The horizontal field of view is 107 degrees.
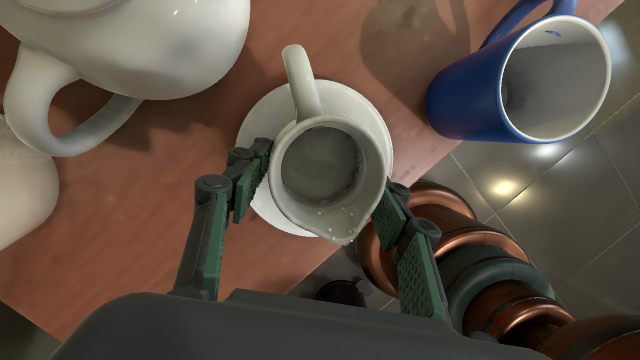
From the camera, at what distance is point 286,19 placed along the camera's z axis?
0.717 ft

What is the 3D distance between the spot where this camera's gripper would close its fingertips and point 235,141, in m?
0.110

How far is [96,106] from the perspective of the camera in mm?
218

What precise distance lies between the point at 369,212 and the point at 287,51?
0.097 metres

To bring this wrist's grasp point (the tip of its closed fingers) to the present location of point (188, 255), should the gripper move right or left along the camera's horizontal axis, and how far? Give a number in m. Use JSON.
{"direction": "left", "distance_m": 0.042}

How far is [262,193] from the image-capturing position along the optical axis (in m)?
0.230

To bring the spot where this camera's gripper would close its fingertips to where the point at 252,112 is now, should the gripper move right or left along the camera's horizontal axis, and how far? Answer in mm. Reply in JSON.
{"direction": "left", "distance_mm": 59}

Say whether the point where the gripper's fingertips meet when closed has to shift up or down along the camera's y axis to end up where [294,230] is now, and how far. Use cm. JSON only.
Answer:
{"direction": "down", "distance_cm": 5.3}

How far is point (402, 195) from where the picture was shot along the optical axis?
0.486ft

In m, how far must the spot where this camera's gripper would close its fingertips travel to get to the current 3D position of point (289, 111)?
0.083

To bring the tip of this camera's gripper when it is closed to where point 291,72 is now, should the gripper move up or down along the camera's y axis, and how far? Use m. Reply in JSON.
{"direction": "up", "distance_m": 0.052}

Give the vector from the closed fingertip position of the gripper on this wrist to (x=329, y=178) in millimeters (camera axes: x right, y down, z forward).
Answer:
(9, 2, 26)

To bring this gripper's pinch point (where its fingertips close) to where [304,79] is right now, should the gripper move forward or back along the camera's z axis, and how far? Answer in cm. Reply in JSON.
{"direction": "back", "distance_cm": 4.9}

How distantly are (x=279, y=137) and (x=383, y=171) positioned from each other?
76 mm

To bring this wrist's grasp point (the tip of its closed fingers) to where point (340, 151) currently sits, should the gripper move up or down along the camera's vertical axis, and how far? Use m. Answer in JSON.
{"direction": "up", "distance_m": 0.020}

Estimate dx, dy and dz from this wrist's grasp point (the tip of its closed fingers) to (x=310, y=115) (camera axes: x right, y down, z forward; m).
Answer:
(-0.004, -0.031, -0.044)

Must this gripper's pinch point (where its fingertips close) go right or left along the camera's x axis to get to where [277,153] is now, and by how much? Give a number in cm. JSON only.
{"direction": "left", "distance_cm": 2.0}

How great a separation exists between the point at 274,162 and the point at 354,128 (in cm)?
4.4

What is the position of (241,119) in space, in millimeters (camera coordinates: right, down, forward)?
(-76, -59, 231)

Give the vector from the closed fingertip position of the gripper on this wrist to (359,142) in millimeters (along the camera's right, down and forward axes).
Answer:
(24, -19, -33)
